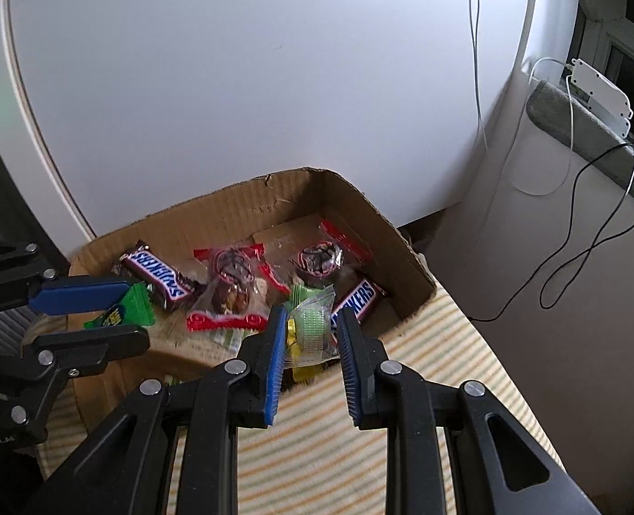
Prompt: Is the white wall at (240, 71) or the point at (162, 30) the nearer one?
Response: The point at (162, 30).

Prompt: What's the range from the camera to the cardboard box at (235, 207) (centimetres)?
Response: 24.7 cm.

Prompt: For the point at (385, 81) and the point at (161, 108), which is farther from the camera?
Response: The point at (385, 81).

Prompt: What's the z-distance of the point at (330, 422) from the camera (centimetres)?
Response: 17.8 cm.

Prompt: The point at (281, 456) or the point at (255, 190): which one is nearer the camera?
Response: The point at (281, 456).

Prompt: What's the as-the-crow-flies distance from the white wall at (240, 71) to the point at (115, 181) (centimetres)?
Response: 14.1 cm.

